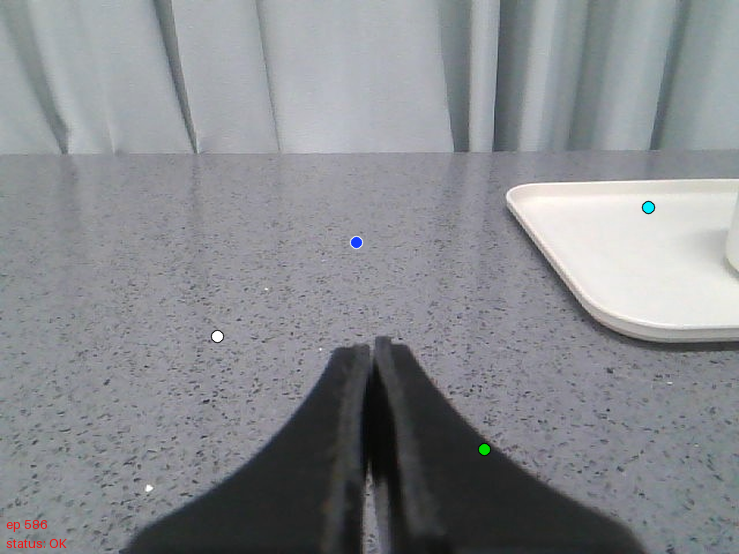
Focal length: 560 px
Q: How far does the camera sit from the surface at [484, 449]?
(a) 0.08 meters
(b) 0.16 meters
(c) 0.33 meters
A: (a)
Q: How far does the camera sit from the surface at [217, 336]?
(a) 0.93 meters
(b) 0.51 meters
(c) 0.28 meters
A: (c)
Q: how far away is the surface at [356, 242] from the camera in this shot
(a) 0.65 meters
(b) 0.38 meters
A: (b)
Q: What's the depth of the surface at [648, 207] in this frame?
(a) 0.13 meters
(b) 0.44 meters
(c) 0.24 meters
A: (b)
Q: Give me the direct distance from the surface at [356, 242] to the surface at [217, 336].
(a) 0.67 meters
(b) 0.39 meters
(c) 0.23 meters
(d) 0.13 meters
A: (d)
